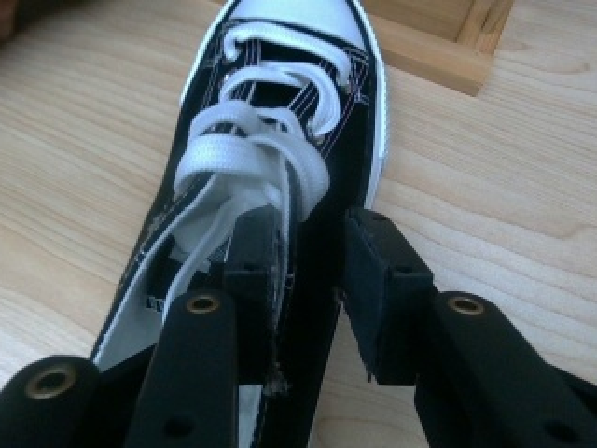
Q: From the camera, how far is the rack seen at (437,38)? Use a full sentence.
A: The rack seen at (437,38) lies at roughly 22.0 centimetres from the camera.
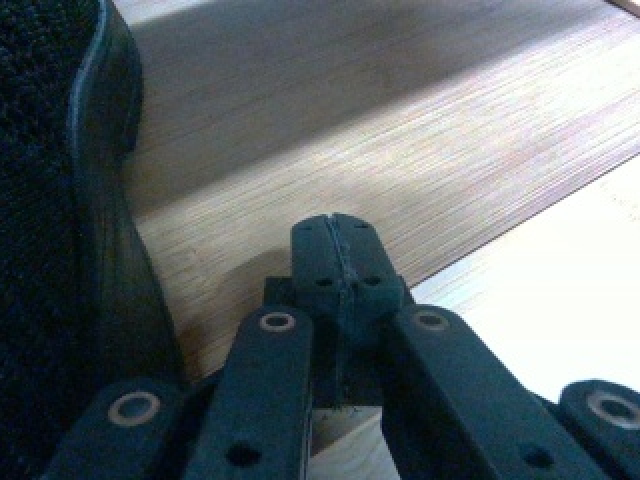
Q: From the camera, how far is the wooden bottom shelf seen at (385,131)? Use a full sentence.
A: The wooden bottom shelf seen at (385,131) lies at roughly 14.7 centimetres from the camera.
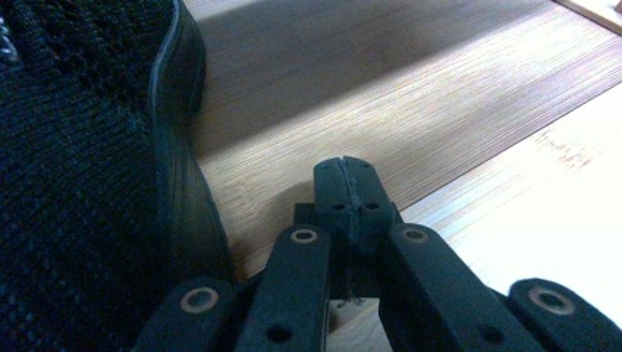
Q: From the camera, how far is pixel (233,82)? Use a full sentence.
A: Pixel (233,82) lies at roughly 15.4 centimetres from the camera.
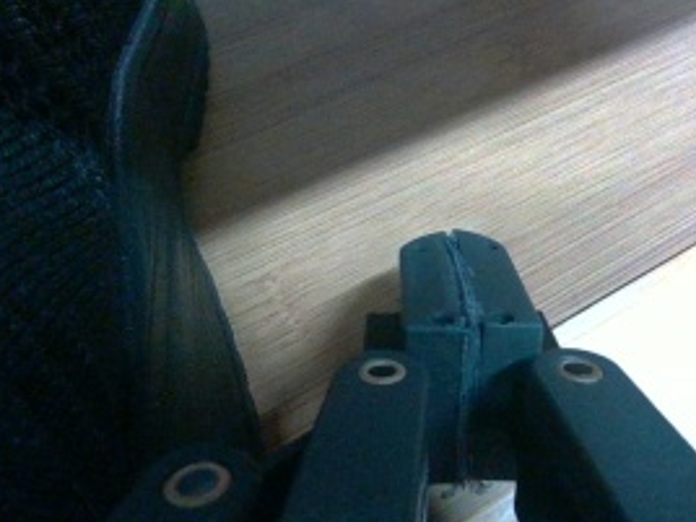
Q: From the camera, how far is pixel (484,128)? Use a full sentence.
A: Pixel (484,128) lies at roughly 14.2 centimetres from the camera.
